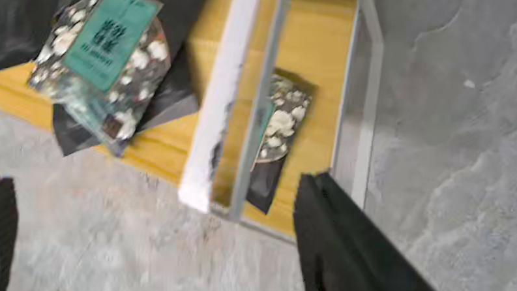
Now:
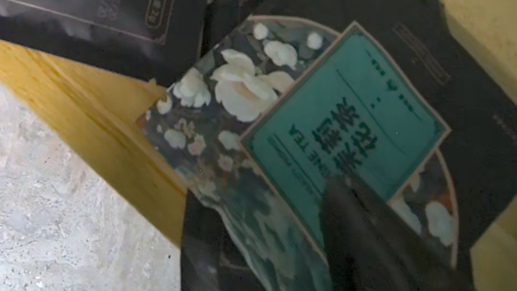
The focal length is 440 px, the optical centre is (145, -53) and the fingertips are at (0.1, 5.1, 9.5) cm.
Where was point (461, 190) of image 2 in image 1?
[167, 29]
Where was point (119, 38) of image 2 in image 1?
[15, 50]
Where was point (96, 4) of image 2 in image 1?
[4, 41]
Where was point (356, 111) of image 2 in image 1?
[113, 21]
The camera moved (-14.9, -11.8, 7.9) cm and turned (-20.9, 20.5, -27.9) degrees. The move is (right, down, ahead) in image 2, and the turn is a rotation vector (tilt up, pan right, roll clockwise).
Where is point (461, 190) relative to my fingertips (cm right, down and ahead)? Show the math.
Same point in image 1: (167, 29)
Lens distortion: small
With the camera's turn undone = (167, 29) rotated by (20.9, -20.5, 27.9) degrees = (6, -168)
Parallax in x = 6 - 461 = -455 px
Pixels from centre = 6 - 145 = -139 px
Depth = (focal length × move right - pixels from centre × move ahead) / parallax = (440 × (-14.9) - (-139) × 7.9) / (-455) = (-6556 - (-1098.1)) / (-455) = -5457.9 / (-455) = 12.0 cm
Right of the camera ≈ 8.6 cm
Down from the camera ≈ 6.2 cm
From the fingertips = (right, down, depth) - fingertips = (8.6, 6.2, 12.0) - (0.1, 5.1, 9.5) = (8.5, 1.1, 2.5) cm
Between the fingers? no
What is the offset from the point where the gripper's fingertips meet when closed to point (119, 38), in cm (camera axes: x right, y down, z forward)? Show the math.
Same point in image 1: (15, 50)
Lens distortion: small
With the camera's turn undone = (15, 50) rotated by (20.9, -20.5, 27.9) degrees = (-184, -237)
Parallax in x = -184 - 119 = -303 px
Pixels from centre = -184 - 145 = -329 px
Depth = (focal length × move right - pixels from centre × move ahead) / parallax = (440 × (-14.9) - (-329) × 7.9) / (-303) = (-6556 - (-2599.1)) / (-303) = -3956.9 / (-303) = 13.1 cm
Right of the camera ≈ -0.8 cm
Down from the camera ≈ 2.5 cm
From the fingertips = (right, down, depth) - fingertips = (-0.8, 2.5, 13.1) - (0.1, 5.1, 9.5) = (-0.9, -2.6, 3.6) cm
Between the fingers? no
